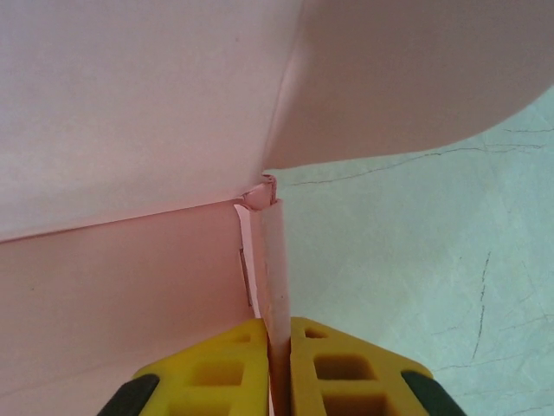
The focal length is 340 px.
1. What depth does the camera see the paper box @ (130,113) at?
0.103 m
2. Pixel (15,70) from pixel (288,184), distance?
0.085 m
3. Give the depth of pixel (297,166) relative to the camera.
0.115 m
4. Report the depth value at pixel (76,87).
0.098 m
